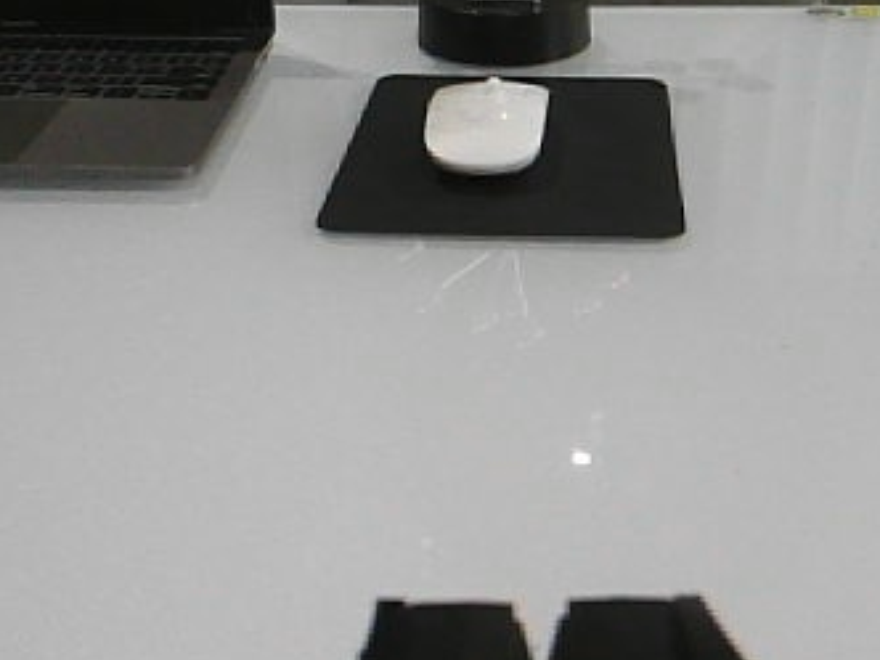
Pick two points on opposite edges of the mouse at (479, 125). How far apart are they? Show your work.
Actual size ≈ 5.6 cm
Endpoints: (425, 125), (542, 125)
Size in pixels = 542 - 425 = 117 px
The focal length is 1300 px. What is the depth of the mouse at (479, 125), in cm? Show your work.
Depth = focal length × actual size / size in pixels = 1300 × 5.6 / 117 = 62.2 cm
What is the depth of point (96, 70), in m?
0.726
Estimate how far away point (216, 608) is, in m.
0.365
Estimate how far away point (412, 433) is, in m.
0.439
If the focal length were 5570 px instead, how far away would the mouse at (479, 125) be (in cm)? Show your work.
Depth = focal length × actual size / size in pixels = 5570 × 5.6 / 117 = 266.6 cm
